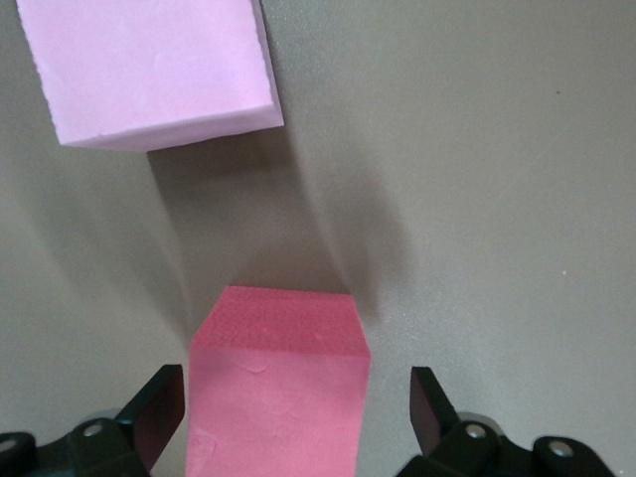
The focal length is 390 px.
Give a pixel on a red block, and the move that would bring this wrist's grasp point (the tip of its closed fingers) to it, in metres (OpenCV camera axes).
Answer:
[279,388], offset (-0.003, -0.014, -0.037)

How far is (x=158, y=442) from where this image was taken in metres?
0.129

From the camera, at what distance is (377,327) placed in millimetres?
188

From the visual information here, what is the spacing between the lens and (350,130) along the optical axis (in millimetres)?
169

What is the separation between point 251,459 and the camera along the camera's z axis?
0.133 meters

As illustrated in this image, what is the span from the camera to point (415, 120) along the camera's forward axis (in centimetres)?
16.9

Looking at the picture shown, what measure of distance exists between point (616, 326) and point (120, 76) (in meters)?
0.238

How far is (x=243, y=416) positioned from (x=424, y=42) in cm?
16.3

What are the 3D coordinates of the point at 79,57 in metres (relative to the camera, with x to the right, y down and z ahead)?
(-0.066, -0.051, 0.105)

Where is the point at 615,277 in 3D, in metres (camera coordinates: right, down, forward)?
(0.143, 0.017, 0.186)

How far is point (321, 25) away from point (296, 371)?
137mm

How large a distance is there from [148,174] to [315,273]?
87 millimetres

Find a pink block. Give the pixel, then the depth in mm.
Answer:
[149, 64], 106 mm

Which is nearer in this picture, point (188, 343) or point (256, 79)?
point (256, 79)

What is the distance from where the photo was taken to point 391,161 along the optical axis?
0.564 feet

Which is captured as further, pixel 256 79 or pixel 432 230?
pixel 432 230

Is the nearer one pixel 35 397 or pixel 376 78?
pixel 376 78

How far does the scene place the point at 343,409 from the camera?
0.426 ft

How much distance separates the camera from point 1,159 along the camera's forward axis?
0.549ft
